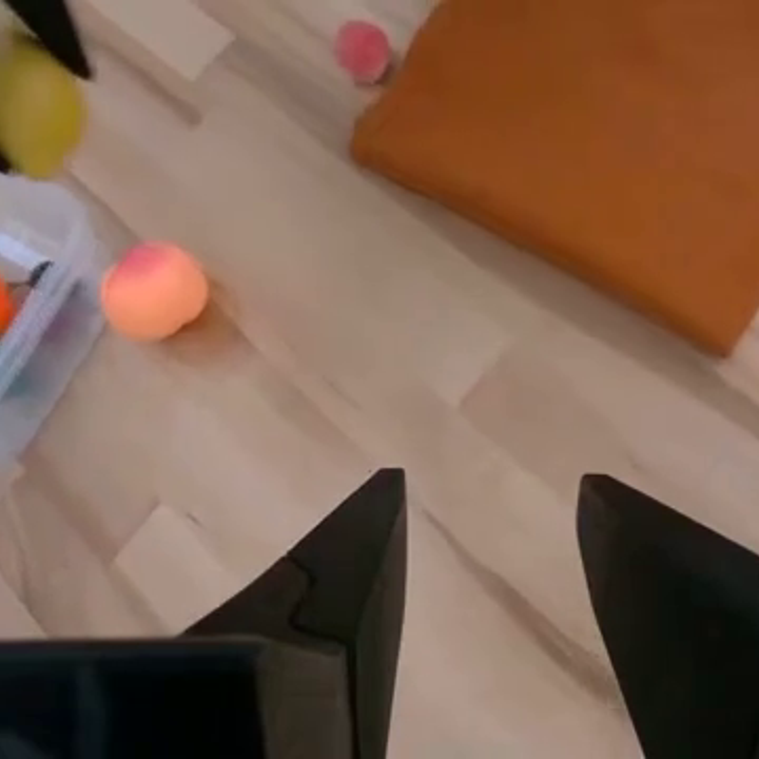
After an up-down flip of the picture, where would the peach-pink ball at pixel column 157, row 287 sit relative to the lemon: left or right?
Right.
Scanning this photo from top to bottom, which of the lemon or the peach-pink ball do you reach last?
The peach-pink ball.
Would swinging the camera right bring the lemon closer to the middle of the image?
No.
Coming at the peach-pink ball from the side opposite the gripper: is that from the right or left in the image?
Left.
If a scanner read this picture from top to bottom, which of the lemon or the peach-pink ball would get scanned last?
The peach-pink ball.
